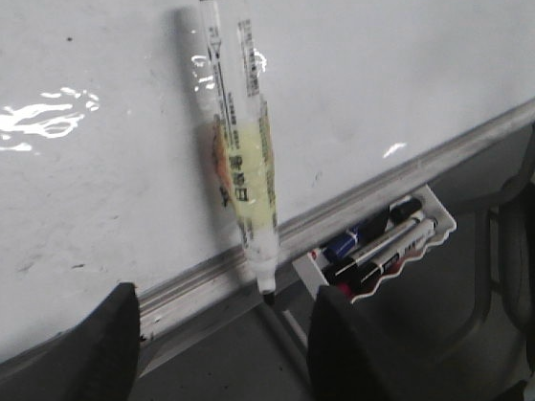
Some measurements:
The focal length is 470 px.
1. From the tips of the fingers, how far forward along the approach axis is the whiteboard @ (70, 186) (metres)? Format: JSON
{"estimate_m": 0.046}
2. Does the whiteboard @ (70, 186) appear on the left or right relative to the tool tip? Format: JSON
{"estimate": "left"}
